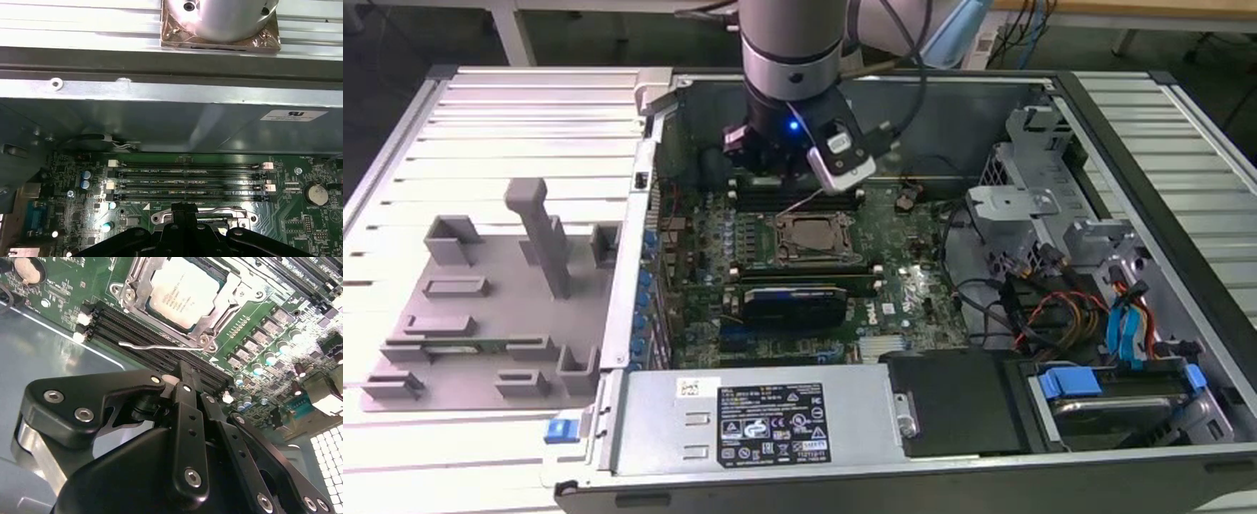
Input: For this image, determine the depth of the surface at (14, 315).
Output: 188 mm
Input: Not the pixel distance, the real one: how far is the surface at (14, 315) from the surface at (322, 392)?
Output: 277 mm
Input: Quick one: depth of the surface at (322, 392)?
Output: 176 mm
